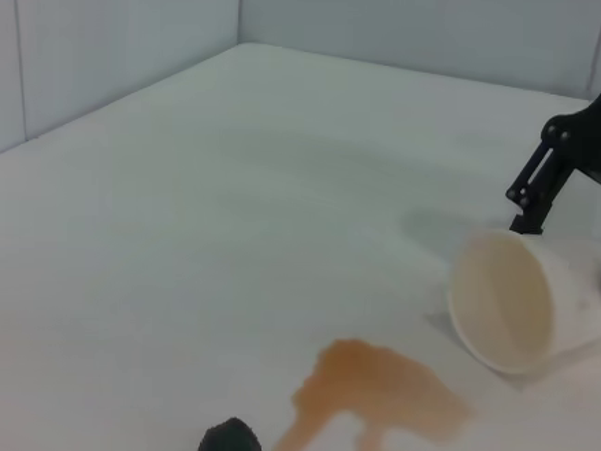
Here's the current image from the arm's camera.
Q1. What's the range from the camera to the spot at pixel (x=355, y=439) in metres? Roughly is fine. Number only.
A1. 0.39

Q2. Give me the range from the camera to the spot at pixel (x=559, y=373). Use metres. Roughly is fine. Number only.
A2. 0.45

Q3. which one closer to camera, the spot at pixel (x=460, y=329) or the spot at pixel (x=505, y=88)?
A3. spot at pixel (x=460, y=329)

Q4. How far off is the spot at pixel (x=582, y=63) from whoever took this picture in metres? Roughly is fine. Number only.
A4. 0.87

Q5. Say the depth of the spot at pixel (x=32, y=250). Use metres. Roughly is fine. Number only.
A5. 0.51

